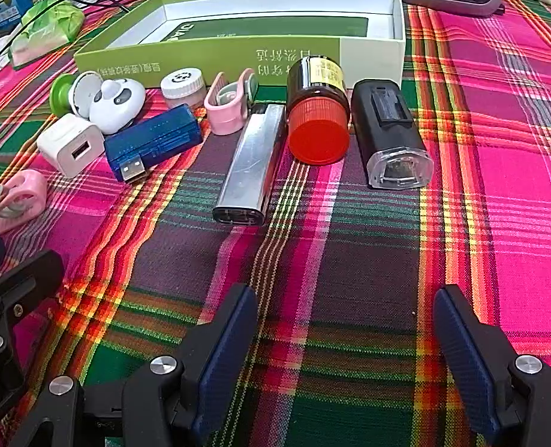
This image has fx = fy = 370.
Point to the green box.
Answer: (237, 53)
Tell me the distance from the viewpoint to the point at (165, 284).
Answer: 139 millimetres
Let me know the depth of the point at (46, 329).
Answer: 130 millimetres
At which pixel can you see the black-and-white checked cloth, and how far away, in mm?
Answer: I can't see the black-and-white checked cloth here.
